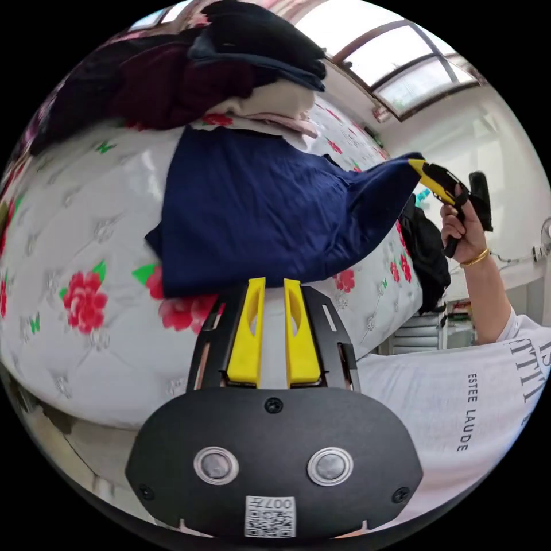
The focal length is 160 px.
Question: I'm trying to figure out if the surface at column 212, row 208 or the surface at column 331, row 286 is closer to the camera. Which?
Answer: the surface at column 212, row 208

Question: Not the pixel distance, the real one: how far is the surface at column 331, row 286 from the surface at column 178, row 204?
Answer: 36cm

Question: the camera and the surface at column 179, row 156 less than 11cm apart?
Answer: no

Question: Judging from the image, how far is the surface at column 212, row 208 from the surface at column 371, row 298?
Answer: 48cm

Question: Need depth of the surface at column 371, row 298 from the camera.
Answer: 45cm

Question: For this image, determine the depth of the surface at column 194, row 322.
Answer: 22cm

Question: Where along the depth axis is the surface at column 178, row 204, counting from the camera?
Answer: 23cm

